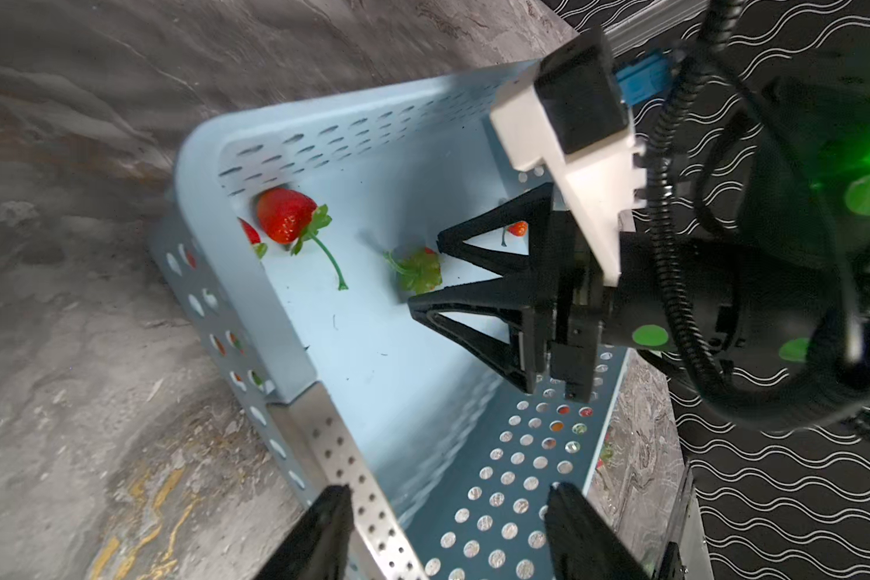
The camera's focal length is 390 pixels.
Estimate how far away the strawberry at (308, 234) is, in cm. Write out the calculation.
True span ~ 2.6 cm
Edges: (294, 254), (328, 209)
Span in the image = sqrt((328 - 294)**2 + (254 - 209)**2) = 56 px
Depth = focal length * true span / span in the image = 390 * 2.6 / 56 = 18.1 cm
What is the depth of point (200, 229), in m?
0.088
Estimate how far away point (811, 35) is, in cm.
56.5
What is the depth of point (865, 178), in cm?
13.8
